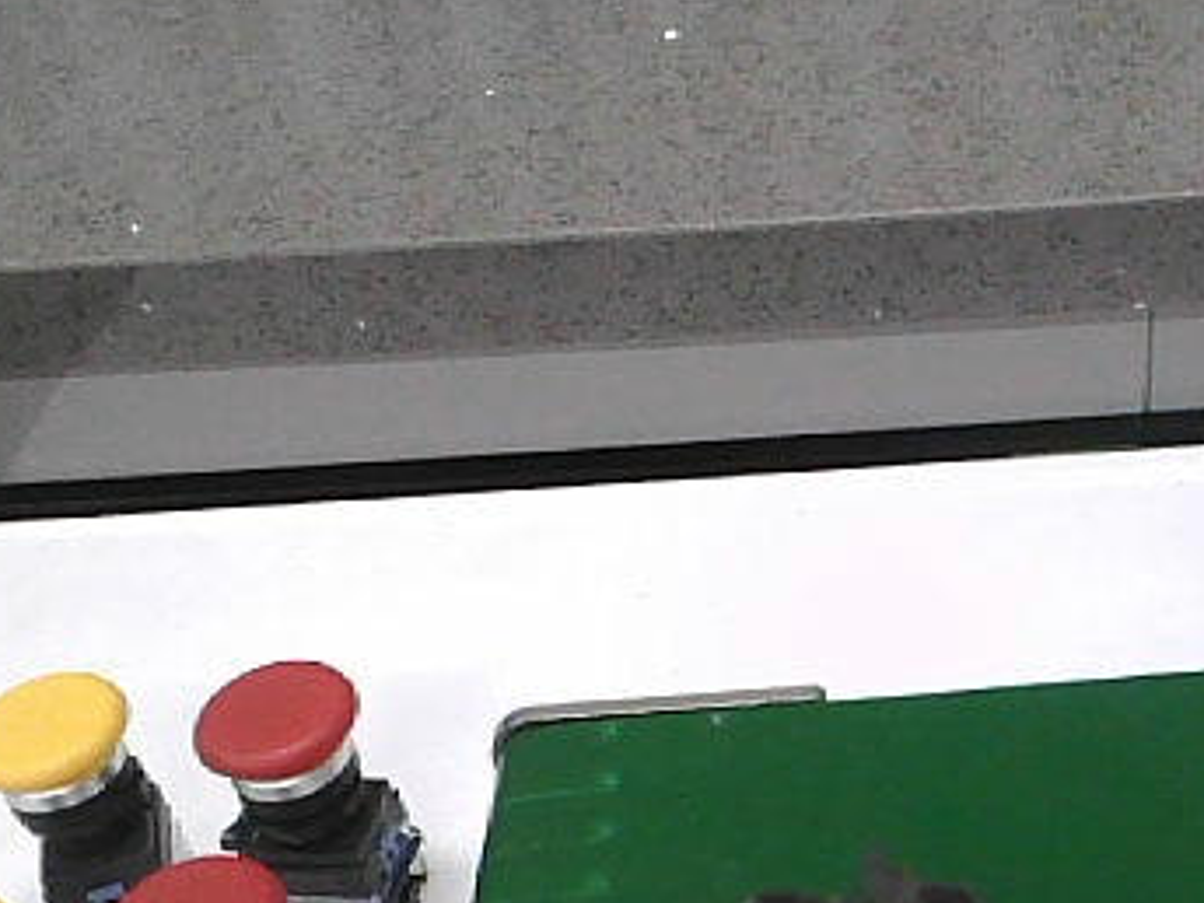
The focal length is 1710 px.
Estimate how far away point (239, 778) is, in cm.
39.9
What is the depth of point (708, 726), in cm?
40.3
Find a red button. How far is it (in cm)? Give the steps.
Pixel: (281, 719)
Edges: (197, 721), (351, 721)
Apparent size = 351 - 197 = 154 px
Actual size: about 3.7 cm
Depth = focal length * actual size / apparent size = 1710 * 3.7 / 154 = 41.1 cm
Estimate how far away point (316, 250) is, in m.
0.541
